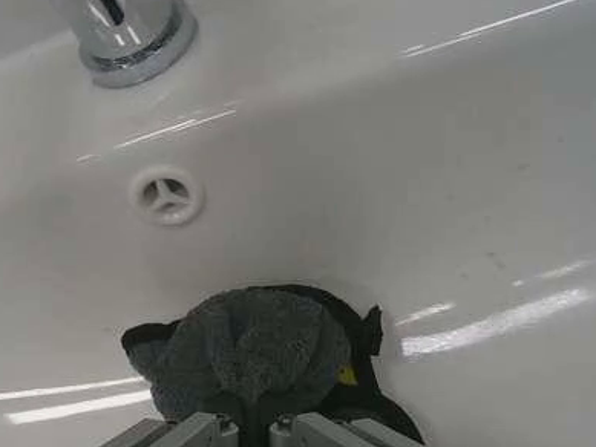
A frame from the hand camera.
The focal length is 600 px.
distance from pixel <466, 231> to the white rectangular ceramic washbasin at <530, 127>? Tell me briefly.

My estimate is 4.7 centimeters.

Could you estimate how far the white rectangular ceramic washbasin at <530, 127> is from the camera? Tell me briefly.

Close to 22.4 centimeters.

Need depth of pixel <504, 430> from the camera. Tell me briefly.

Looks like 23.6 centimeters.

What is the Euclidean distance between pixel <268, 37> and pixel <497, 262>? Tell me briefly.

Looks like 12.7 centimeters.

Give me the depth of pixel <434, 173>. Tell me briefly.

Roughly 23.5 centimeters from the viewpoint.

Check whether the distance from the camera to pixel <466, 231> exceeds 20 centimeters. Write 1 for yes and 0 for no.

1

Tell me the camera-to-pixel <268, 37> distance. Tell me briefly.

I'd say 23.5 centimeters.

